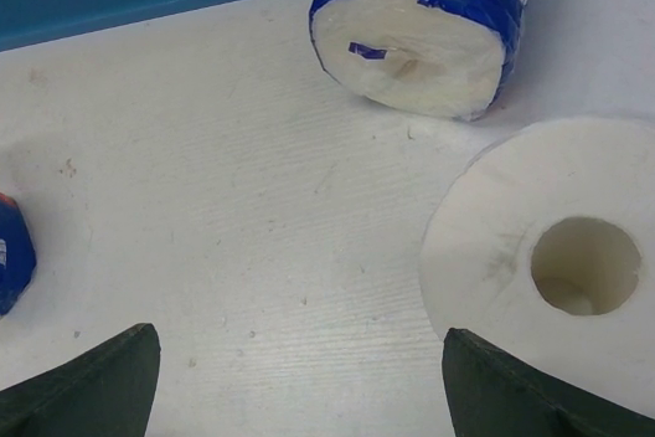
On screen, must the white roll at x=601, y=256 move down or up to reach the blue-and-white roll at x=413, y=32?
A) down
B) up
B

Would the fingertips overshoot the blue-and-white roll at x=413, y=32 if the gripper advanced 29 cm?
A) No
B) Yes
B

Is the white roll at x=601, y=256 positioned on the right or on the left of the blue-and-white roll at x=413, y=32, as seen in the image?
A) right
B) left
A

